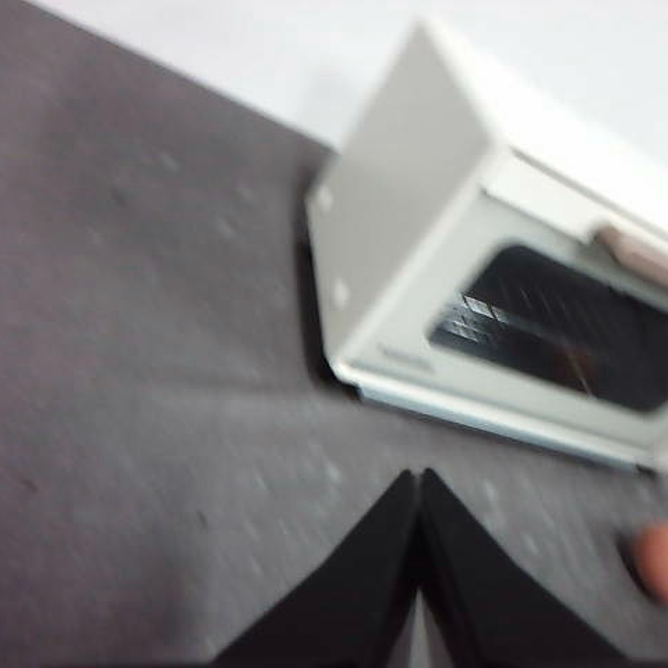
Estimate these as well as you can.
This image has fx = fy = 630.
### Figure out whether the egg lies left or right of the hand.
right

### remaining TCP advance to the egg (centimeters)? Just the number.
25.7

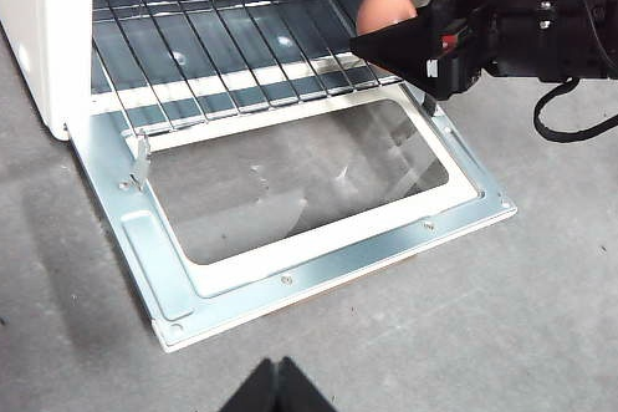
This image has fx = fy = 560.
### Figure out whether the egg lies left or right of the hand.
right

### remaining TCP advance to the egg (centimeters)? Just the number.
33.6

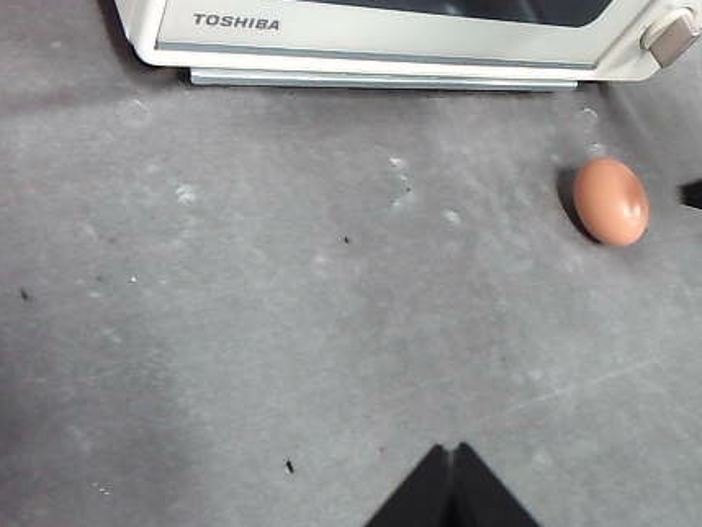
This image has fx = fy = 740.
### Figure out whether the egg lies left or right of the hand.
right

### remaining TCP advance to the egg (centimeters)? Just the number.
34.2

